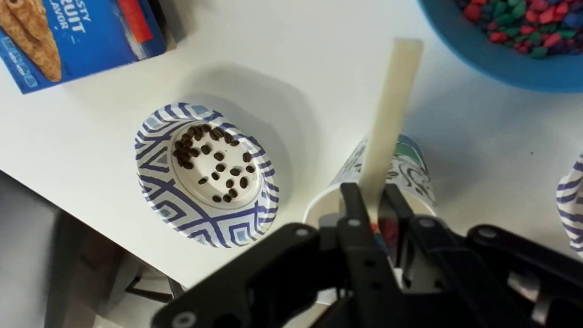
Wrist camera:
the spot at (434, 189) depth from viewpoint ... 311 mm
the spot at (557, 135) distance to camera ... 261 mm
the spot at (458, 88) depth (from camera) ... 267 mm
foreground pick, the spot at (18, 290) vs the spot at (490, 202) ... The spot at (490, 202)
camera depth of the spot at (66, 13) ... 294 mm
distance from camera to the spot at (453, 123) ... 280 mm
